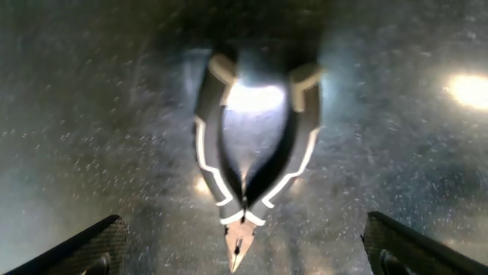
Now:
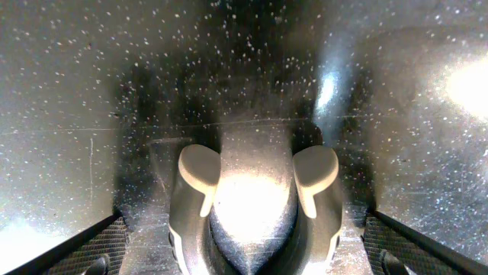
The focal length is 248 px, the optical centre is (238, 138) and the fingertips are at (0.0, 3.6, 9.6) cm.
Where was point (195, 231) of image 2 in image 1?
[215, 120]
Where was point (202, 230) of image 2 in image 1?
[218, 124]
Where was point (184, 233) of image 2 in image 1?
[207, 121]
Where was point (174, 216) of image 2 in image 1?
[201, 107]
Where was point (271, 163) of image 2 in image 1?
[272, 76]
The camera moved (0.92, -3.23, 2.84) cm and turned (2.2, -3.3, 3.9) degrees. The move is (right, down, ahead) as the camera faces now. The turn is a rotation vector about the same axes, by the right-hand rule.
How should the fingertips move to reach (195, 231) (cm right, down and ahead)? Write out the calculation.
Same point in image 1: (215, 120)
Lens distortion: small
Corrected for the turn = (215, 120) rotated by (-2.2, 3.3, -3.9) degrees = (229, 131)
Shift in y = 131 - 231 = -100 px
Pixels from centre = 131 - 138 = -7 px
Depth = (focal length * move down - pixels from centre * move ahead) / shift = (248 * (-3.23) - (-7) * 2.84) / (-100) = (-801.04 - (-19.88)) / (-100) = -781.16 / (-100) = 7.8 cm
Right of the camera = (x - centre x) * depth / focal length = (195 - 238) * 7.8 / 248 = -1.4 cm
Down from the camera = (y - centre y) * depth / focal length = (231 - 138) * 7.8 / 248 = 2.9 cm
From the fingertips = (right, down, depth) - fingertips = (-1.4, 2.9, 7.8) - (0.0, 3.6, 9.6) = (-1.4, -0.7, -1.8) cm
Between the fingers? maybe
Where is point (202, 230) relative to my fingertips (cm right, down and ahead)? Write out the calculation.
Same point in image 1: (218, 124)
Lens distortion: small
Corrected for the turn = (218, 124) rotated by (-2.2, 3.3, -3.9) degrees = (232, 134)
Shift in y = 134 - 230 = -96 px
Pixels from centre = 134 - 138 = -4 px
Depth = (focal length * move down - pixels from centre * move ahead) / shift = (248 * (-3.23) - (-4) * 2.84) / (-96) = (-801.04 - (-11.36)) / (-96) = -789.68 / (-96) = 8.2 cm
Right of the camera = (x - centre x) * depth / focal length = (202 - 238) * 8.2 / 248 = -1.2 cm
Down from the camera = (y - centre y) * depth / focal length = (230 - 138) * 8.2 / 248 = 3.0 cm
From the fingertips = (right, down, depth) - fingertips = (-1.2, 3.0, 8.2) - (0.0, 3.6, 9.6) = (-1.2, -0.6, -1.4) cm
Between the fingers? maybe
